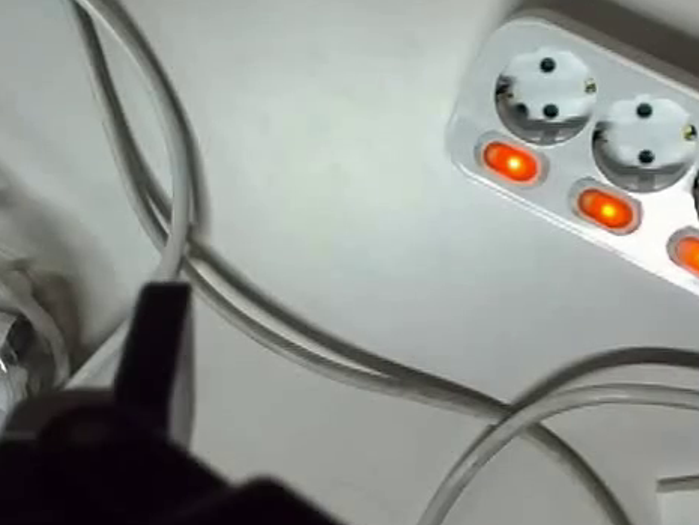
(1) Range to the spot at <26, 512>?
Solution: around 4.4 inches
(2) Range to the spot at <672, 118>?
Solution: around 17.4 inches
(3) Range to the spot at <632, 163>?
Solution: around 17.8 inches
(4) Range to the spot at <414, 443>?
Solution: around 21.9 inches
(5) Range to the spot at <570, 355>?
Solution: around 20.5 inches
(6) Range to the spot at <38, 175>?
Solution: around 21.5 inches
